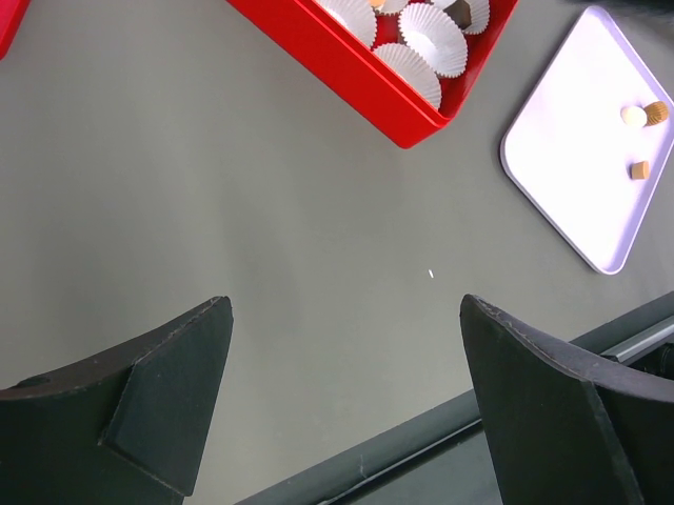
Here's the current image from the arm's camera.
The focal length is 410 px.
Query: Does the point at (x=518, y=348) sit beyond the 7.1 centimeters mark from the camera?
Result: Yep
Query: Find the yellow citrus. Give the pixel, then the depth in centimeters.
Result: No yellow citrus in this image
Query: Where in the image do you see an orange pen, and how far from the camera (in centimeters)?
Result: No orange pen visible
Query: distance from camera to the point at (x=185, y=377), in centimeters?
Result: 10.8 centimeters
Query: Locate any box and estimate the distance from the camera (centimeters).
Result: (x=348, y=88), 35.5 centimeters
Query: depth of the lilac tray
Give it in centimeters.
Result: 49.4 centimeters
